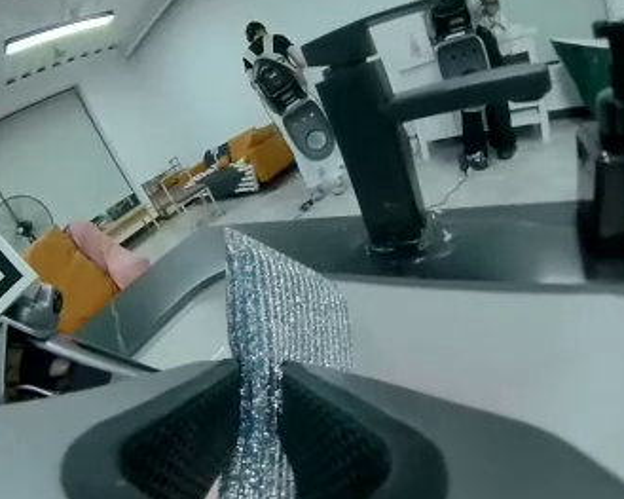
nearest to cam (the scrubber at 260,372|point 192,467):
Point 192,467
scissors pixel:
Not in frame
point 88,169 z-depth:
3280 mm
